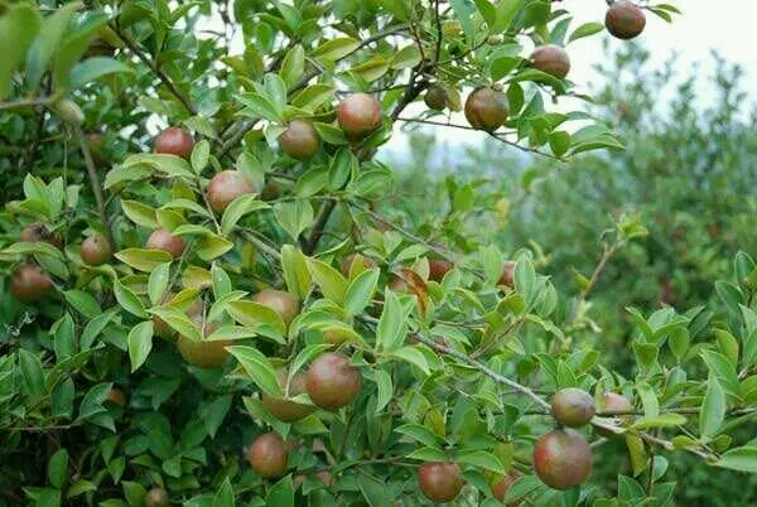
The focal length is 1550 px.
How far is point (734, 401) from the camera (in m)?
0.989
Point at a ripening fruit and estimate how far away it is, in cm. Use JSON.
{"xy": [562, 459], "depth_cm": 95.3}
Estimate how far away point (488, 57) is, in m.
1.099
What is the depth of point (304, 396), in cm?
98.4
